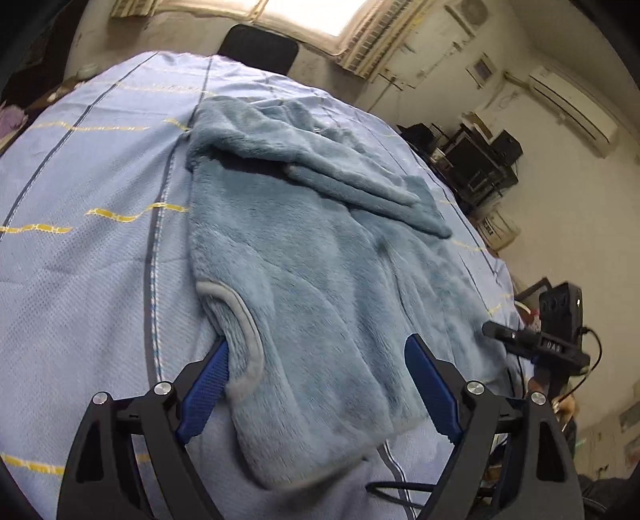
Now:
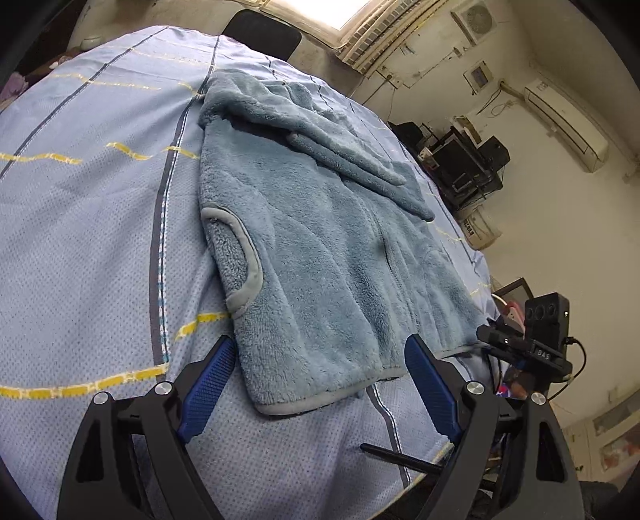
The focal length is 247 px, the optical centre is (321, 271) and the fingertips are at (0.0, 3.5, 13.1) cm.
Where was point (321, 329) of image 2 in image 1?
[326, 400]
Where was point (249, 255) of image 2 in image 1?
[250, 340]
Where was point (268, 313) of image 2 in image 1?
[266, 407]
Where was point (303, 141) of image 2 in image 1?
[301, 173]
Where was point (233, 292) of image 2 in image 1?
[231, 382]
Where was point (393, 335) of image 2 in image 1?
[404, 393]
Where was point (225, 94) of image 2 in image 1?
[210, 131]
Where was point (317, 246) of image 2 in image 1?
[321, 305]
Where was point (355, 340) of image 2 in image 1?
[362, 407]
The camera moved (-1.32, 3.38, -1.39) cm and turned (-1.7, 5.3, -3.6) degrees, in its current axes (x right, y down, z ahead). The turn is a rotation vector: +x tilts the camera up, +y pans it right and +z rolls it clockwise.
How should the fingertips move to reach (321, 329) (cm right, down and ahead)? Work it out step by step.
Match in image 1: (326, 400)
Lens distortion: too large to triangulate
Depth by eye ≈ 13.5 cm
Right of the camera = (x − centre x) × depth / focal length = (321 − 321) × 13.5 / 247 = 0.0 cm
Down from the camera = (y − centre y) × depth / focal length = (329 − 271) × 13.5 / 247 = 3.2 cm
Offset = (right, down, depth) − fingertips = (0.0, 3.2, 13.5) − (0.0, 3.5, 13.1) = (0.0, -0.3, 0.4) cm
Would the fingertips close on that exact spot? maybe
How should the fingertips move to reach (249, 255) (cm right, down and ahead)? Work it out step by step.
Match in image 1: (250, 340)
Lens distortion: small
Corrected for the turn = (250, 340) rotated by (1.7, -5.3, 3.6) degrees = (221, 329)
Shift in y = 329 − 255 = 74 px
Pixels from centre = 329 − 271 = 58 px
Depth = (focal length × move down − pixels from centre × move ahead) / shift = (247 × 3.38 − 58 × (-1.39)) / 74 = (834.86 − (-80.62)) / 74 = 915.48 / 74 = 12.4 cm
Right of the camera = (x − centre x) × depth / focal length = (249 − 321) × 12.4 / 247 = -3.6 cm
Down from the camera = (y − centre y) × depth / focal length = (255 − 271) × 12.4 / 247 = -0.8 cm
Offset = (right, down, depth) − fingertips = (-3.6, -0.8, 12.4) − (0.0, 3.5, 13.1) = (-3.6, -4.3, -0.7) cm
Would the fingertips close on that exact spot? no
